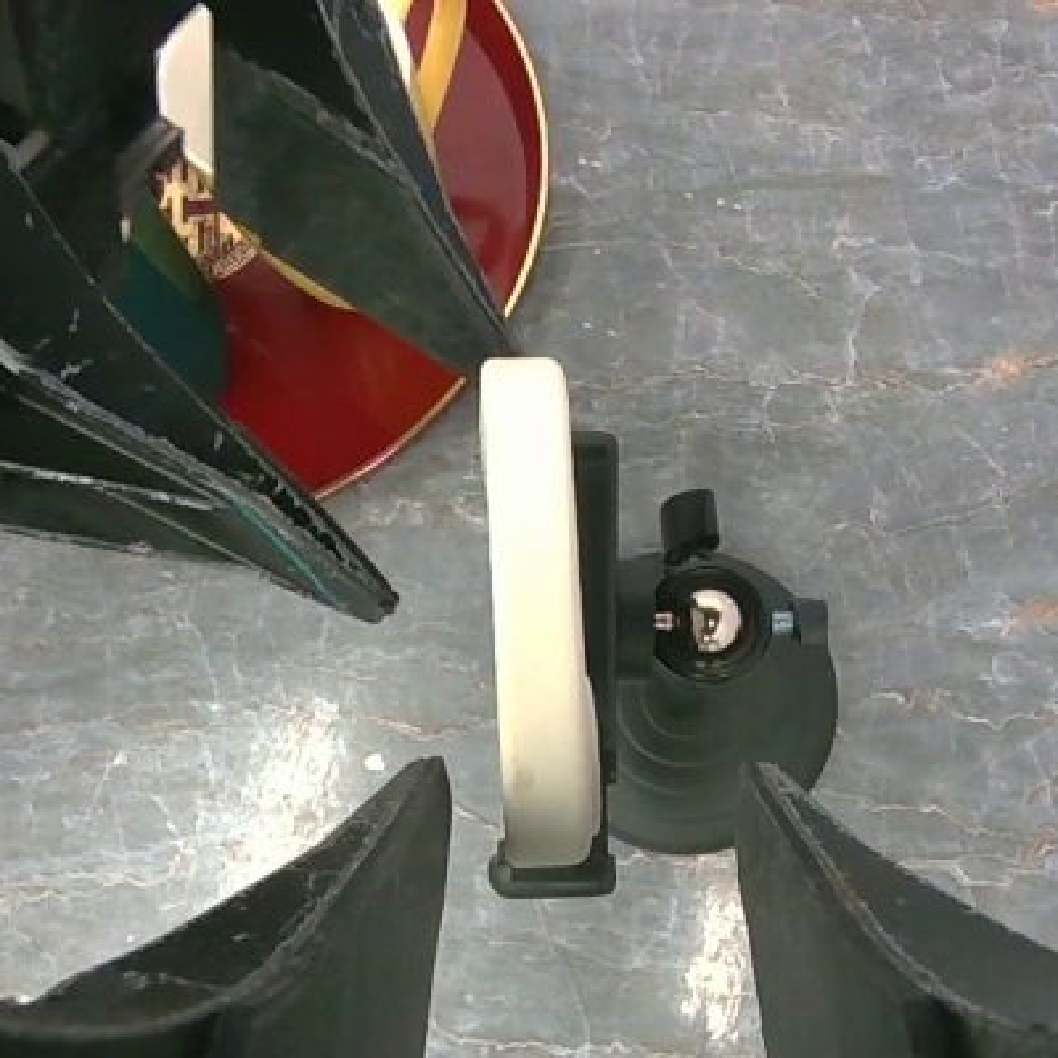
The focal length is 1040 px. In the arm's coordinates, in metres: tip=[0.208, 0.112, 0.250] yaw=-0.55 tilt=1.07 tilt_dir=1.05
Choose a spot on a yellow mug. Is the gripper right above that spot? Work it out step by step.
Yellow mug: pixel (183, 91)
Where the gripper would land: (593, 781)
Error right in the image ≈ -0.087 m
Error up in the image ≈ 0.146 m
Image right, in the arm's axes = (cos(yaw), sin(yaw)) = (cos(-0.55), sin(-0.55)) = (0.853, -0.523)
Image up, in the arm's axes = (-sin(yaw), cos(yaw)) = (0.523, 0.853)
Move = error right × image right + error up × image up = -0.087 × (0.853, -0.523) + 0.146 × (0.523, 0.853) = (0.002, 0.170) m
Target = tip + move = (0.208, 0.112) + (0.002, 0.170) = (0.210, 0.282) m
Distance to move = √(0.002² + 0.170²) = 0.170 m
Lined up (within 0.02 m)? 0.170 ≥ 0.02, so no
